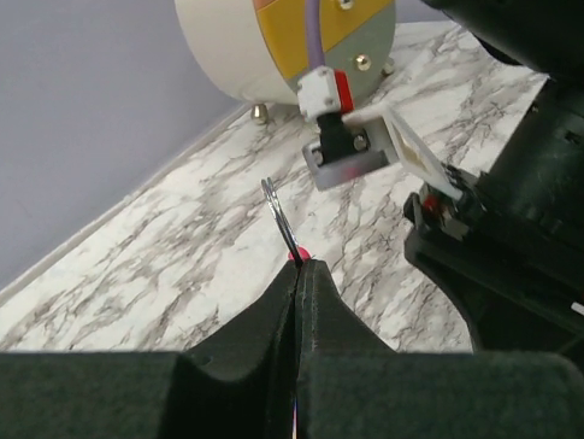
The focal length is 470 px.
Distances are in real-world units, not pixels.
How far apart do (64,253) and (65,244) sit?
0.081 ft

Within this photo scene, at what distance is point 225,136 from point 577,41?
598 millimetres

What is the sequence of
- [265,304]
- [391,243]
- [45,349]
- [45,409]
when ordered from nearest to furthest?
1. [45,409]
2. [265,304]
3. [391,243]
4. [45,349]

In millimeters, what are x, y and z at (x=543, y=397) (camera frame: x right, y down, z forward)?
(17, 12, 30)

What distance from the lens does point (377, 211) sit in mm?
453

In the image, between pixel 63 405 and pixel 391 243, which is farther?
pixel 391 243

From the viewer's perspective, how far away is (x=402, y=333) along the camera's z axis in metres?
0.34

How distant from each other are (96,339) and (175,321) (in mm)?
86

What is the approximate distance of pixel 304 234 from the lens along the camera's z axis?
469 mm

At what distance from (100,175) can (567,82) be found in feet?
2.02

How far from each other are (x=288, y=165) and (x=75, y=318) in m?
0.29

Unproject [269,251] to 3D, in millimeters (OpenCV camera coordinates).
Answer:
(-22, 31, 470)

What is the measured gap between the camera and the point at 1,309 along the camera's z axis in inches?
22.70

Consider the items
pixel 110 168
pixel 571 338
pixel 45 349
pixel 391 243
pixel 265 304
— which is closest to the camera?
pixel 265 304

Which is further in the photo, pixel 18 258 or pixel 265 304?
pixel 18 258

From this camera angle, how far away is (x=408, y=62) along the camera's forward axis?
679mm

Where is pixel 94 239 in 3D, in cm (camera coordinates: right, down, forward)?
(-25.1, 2.5, 62.1)

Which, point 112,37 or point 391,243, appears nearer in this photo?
point 391,243

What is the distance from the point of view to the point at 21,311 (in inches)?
21.97

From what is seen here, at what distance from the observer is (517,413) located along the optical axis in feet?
0.10

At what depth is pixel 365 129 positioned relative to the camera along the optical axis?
0.20 meters

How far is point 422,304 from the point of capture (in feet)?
1.16

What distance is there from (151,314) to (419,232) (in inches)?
13.67
